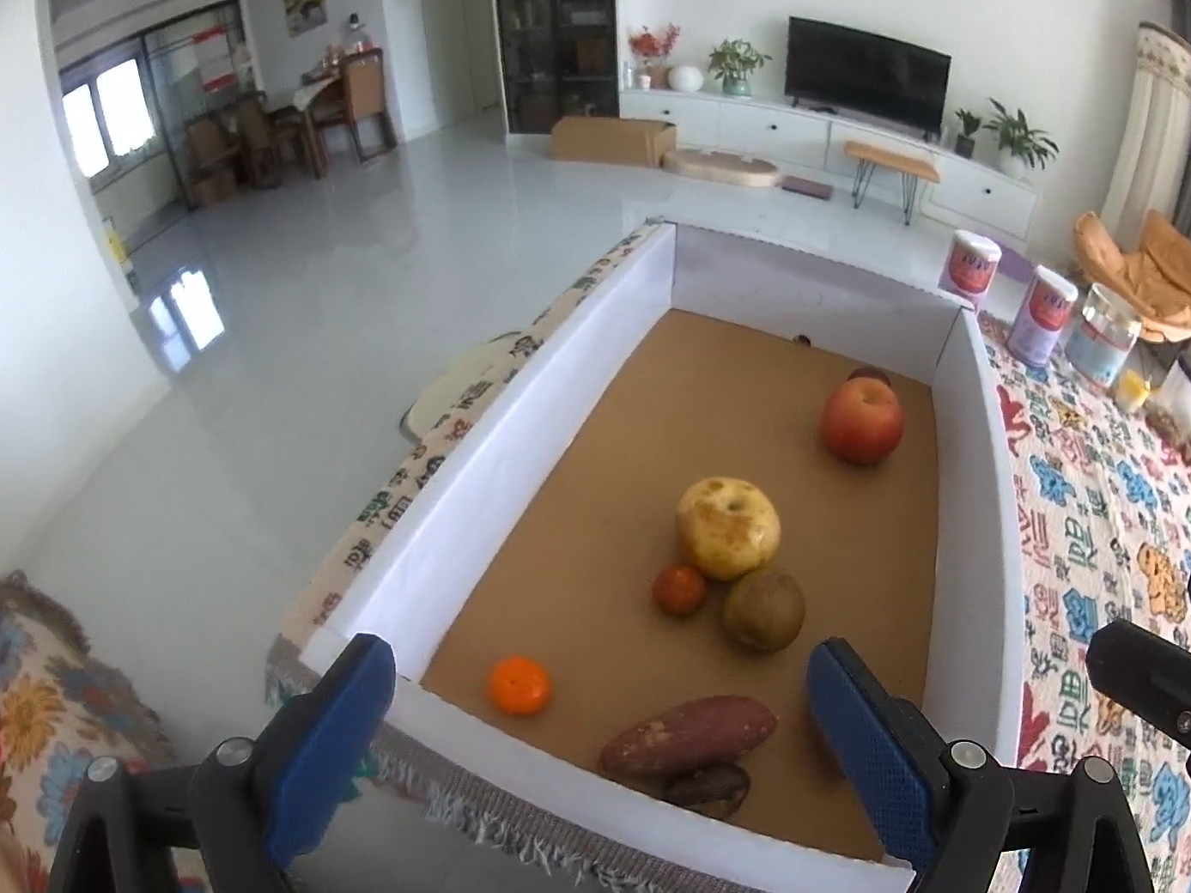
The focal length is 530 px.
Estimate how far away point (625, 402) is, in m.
0.435
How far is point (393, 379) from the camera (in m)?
1.397
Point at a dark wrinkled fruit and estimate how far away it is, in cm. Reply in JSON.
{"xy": [712, 788], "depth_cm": 22.2}
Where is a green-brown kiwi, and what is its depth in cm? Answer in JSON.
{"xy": [763, 610], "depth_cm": 27.6}
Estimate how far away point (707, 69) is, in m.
2.159
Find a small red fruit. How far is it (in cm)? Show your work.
Position in the image: (679, 588)
Endpoints: (671, 618), (687, 565)
Span in the image = sqrt((687 - 671)^2 + (618 - 565)^2) = 55 px
True span ≈ 3.3 cm
Depth = focal length * true span / span in the image = 530 * 3.3 / 55 = 31.8 cm
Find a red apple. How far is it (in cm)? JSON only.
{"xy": [862, 421], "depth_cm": 35.6}
